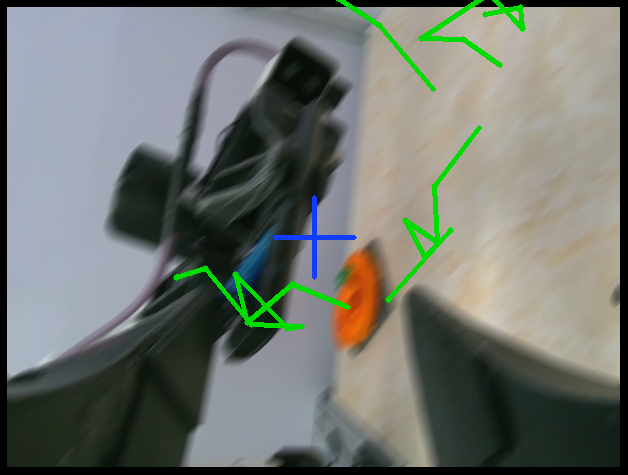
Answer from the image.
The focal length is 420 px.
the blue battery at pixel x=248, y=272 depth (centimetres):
15.0
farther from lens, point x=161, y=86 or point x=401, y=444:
point x=161, y=86
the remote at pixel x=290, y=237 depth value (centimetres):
15.7
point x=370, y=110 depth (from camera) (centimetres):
73.6
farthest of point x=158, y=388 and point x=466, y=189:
point x=466, y=189
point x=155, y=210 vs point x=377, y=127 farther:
point x=377, y=127
